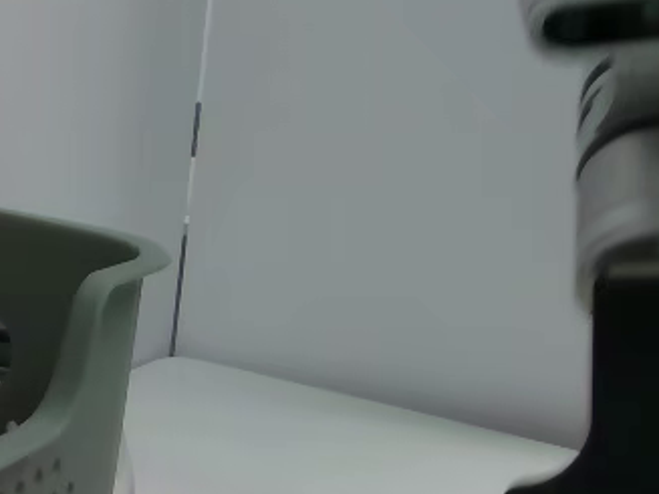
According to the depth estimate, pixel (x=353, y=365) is 37.6 inches from the camera.
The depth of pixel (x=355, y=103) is 36.5 inches.
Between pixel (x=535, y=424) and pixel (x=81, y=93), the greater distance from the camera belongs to pixel (x=535, y=424).
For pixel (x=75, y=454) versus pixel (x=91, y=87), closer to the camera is pixel (x=75, y=454).
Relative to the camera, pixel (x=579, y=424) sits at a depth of 36.0 inches.
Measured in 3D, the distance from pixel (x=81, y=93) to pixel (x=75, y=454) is 19.3 inches.
